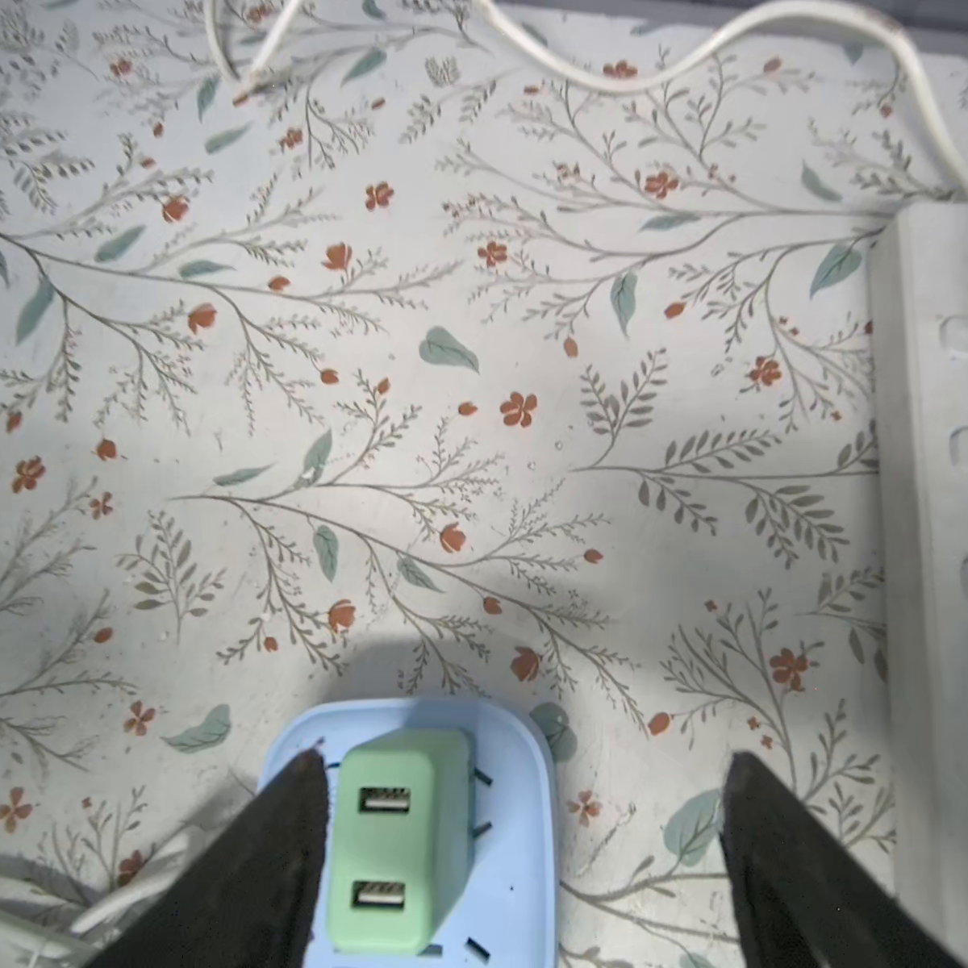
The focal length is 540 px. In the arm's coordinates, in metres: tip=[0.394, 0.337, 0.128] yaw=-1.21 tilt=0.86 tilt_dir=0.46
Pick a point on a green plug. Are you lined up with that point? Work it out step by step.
Green plug: pixel (398, 838)
Where the gripper would land, going straight down: (550, 747)
Error right in the image ≈ -0.034 m
Error up in the image ≈ -0.015 m
Image right, in the arm's axes = (cos(yaw), sin(yaw)) = (cos(-1.21), sin(-1.21)) = (0.353, -0.936)
Image up, in the arm's axes = (-sin(yaw), cos(yaw)) = (0.936, 0.353)
Move = error right × image right + error up × image up = -0.034 × (0.353, -0.936) + (-0.015) × (0.936, 0.353) = (-0.026, 0.027) m
New position = tip + move = (0.394, 0.337) + (-0.026, 0.027) = (0.368, 0.364) m
Distance to move = √((-0.026)² + 0.027²) = 0.037 m
Lined up (within 0.02 m)? 0.037 ≥ 0.02, so no
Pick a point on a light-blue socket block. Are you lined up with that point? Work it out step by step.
Light-blue socket block: pixel (519, 838)
Where the gripper would land, going straight down: (550, 747)
Error right in the image ≈ -0.010 m
Error up in the image ≈ -0.023 m
Image right, in the arm's axes = (cos(yaw), sin(yaw)) = (cos(-1.21), sin(-1.21)) = (0.353, -0.936)
Image up, in the arm's axes = (-sin(yaw), cos(yaw)) = (0.936, 0.353)
Move = error right × image right + error up × image up = -0.010 × (0.353, -0.936) + (-0.023) × (0.936, 0.353) = (-0.025, 0.001) m
New position = tip + move = (0.394, 0.337) + (-0.025, 0.001) = (0.369, 0.338) m
Distance to move = √((-0.025)² + 0.001²) = 0.025 m
Lined up (within 0.02 m)? 0.025 ≥ 0.02, so no
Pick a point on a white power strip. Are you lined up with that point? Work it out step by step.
White power strip: pixel (953, 502)
Where the gripper would land, going straight down: (550, 747)
Error right in the image ≈ 0.137 m
Error up in the image ≈ 0.069 m
Image right, in the arm's axes = (cos(yaw), sin(yaw)) = (cos(-1.21), sin(-1.21)) = (0.353, -0.936)
Image up, in the arm's axes = (-sin(yaw), cos(yaw)) = (0.936, 0.353)
Move = error right × image right + error up × image up = 0.137 × (0.353, -0.936) + 0.069 × (0.936, 0.353) = (0.113, -0.104) m
New position = tip + move = (0.394, 0.337) + (0.113, -0.104) = (0.507, 0.233) m
Distance to move = √(0.113² + (-0.104)²) = 0.154 m
Lined up (within 0.02 m)? 0.154 ≥ 0.02, so no
